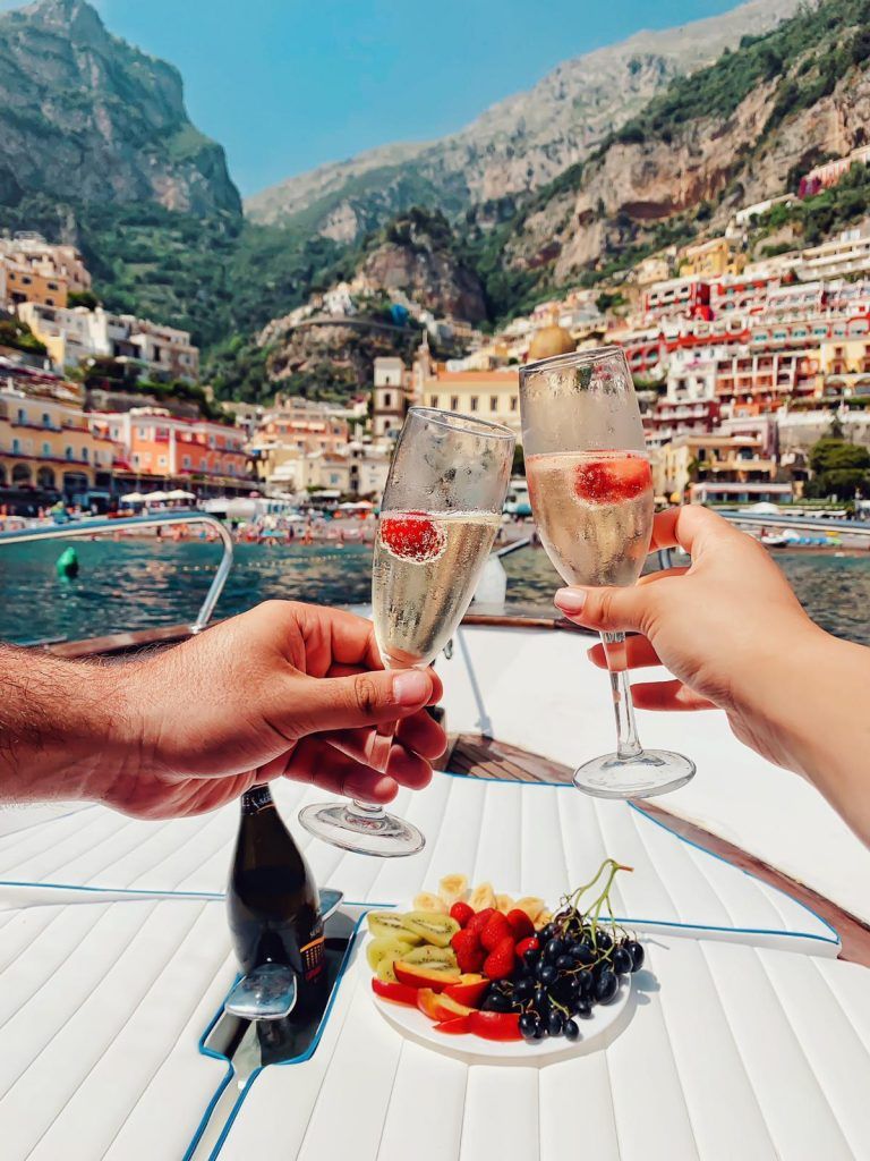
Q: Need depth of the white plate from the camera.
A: 76.9 centimetres
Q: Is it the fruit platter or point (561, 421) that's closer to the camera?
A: point (561, 421)
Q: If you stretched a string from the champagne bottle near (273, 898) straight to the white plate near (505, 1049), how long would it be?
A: 24.8 centimetres
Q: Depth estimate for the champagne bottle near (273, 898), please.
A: 85.0 centimetres
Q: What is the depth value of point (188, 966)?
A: 89.5 centimetres
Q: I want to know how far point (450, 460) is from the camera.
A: 69.6 centimetres
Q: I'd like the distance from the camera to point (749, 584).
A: 63.1 centimetres
